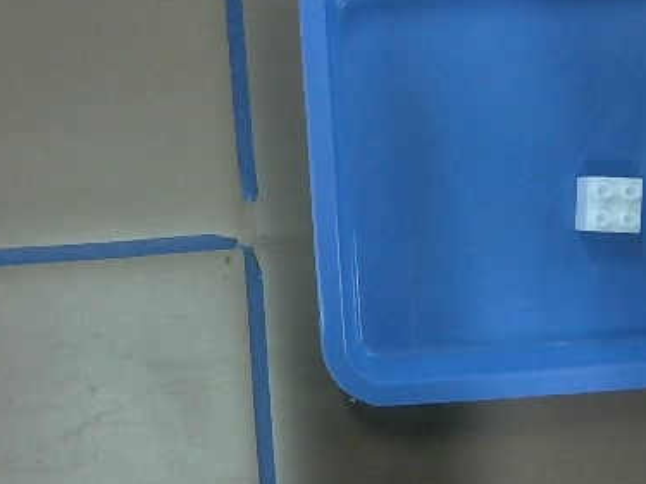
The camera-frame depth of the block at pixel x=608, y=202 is 0.468 m.
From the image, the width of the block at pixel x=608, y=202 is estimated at 0.035 m.
